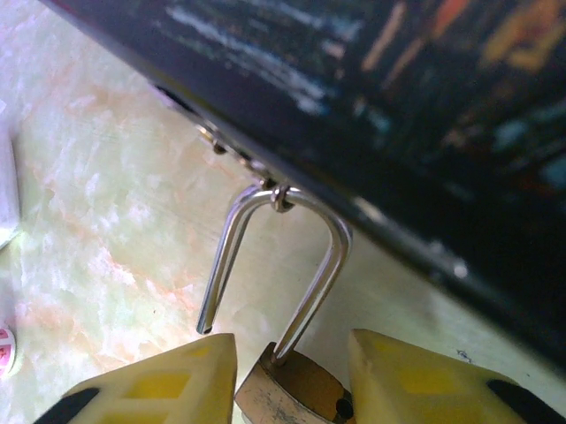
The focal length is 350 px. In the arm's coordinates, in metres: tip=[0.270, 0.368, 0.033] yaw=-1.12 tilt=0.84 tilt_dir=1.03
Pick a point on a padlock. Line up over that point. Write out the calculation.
Padlock: at (287, 392)
Spot straight below the gripper: (291, 347)
Error right in the image: about 0.001 m
Error up in the image: about -0.010 m
Image right, in the arm's axes = (cos(yaw), sin(yaw)) = (cos(-1.12), sin(-1.12)) = (0.436, -0.900)
Image up, in the arm's axes = (-sin(yaw), cos(yaw)) = (0.900, 0.436)
Move = error right * image right + error up * image up = 0.001 * (0.436, -0.900) + (-0.010) * (0.900, 0.436) = (-0.009, -0.005) m
New position = tip + move = (0.270, 0.368) + (-0.009, -0.005) = (0.261, 0.363) m
Distance to move = sqrt((-0.009)^2 + (-0.005)^2) = 0.010 m
Lined up before the move (within 0.02 m)? 0.010 < 0.02, so yes
